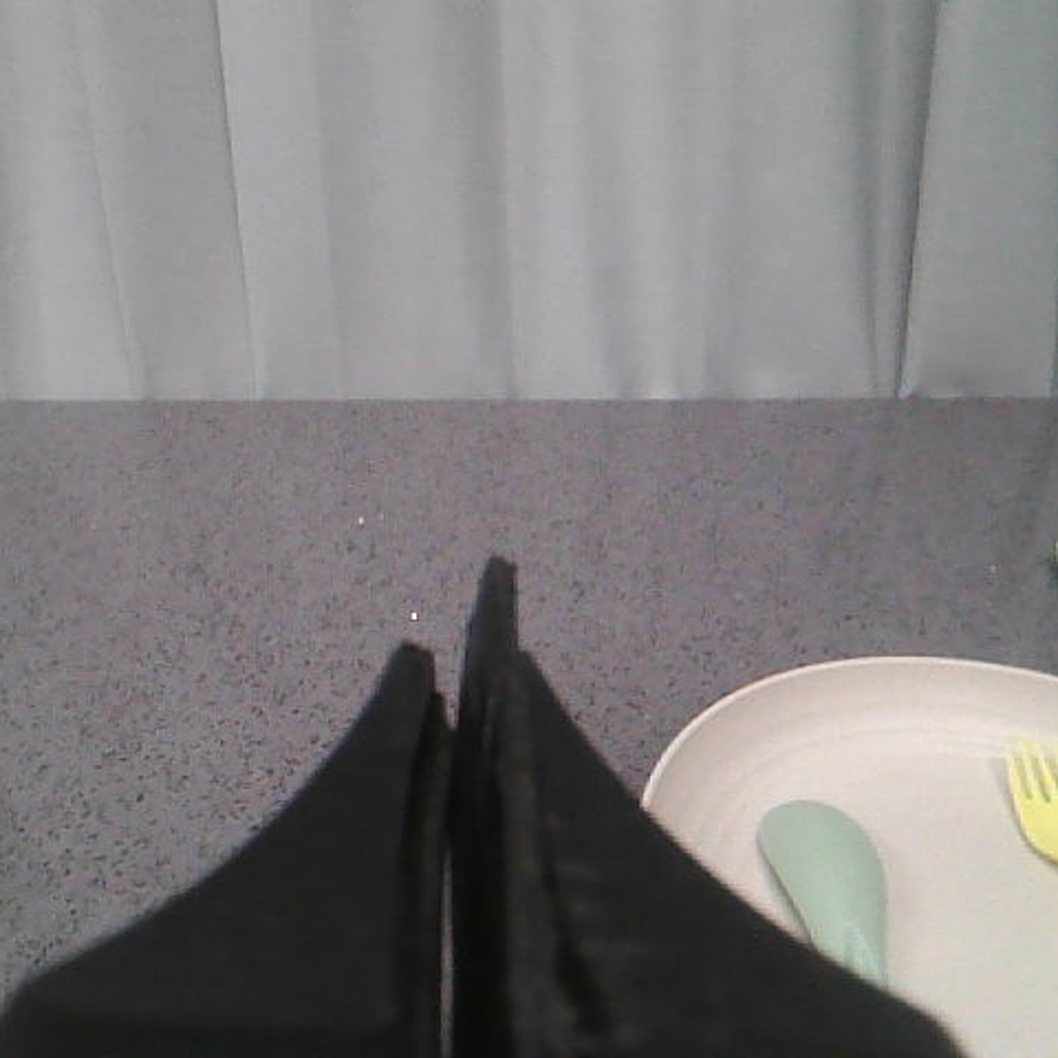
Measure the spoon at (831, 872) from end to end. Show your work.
Actual span: about 6.1 cm
Edge pixels: (792, 802), (886, 970)
Span in the image = sqrt((886 - 792)^2 + (970 - 802)^2) = 193 px
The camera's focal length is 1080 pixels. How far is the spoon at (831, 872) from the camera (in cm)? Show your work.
Depth = focal length * actual span / span in the image = 1080 * 6.1 / 193 = 34.1 cm
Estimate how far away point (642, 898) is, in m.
0.072
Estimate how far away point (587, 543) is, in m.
0.567
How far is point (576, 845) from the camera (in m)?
0.079
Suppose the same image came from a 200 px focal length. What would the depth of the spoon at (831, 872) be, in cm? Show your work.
Depth = focal length * actual span / span in the image = 200 * 6.1 / 193 = 6.3 cm
